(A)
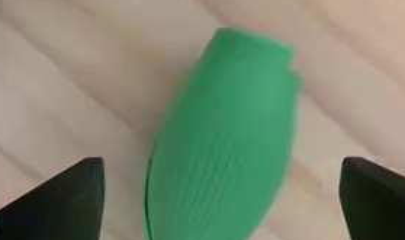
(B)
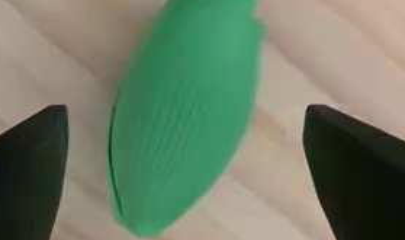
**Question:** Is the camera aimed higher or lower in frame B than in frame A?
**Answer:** Lower

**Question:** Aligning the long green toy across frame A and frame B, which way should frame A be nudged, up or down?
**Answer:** Up

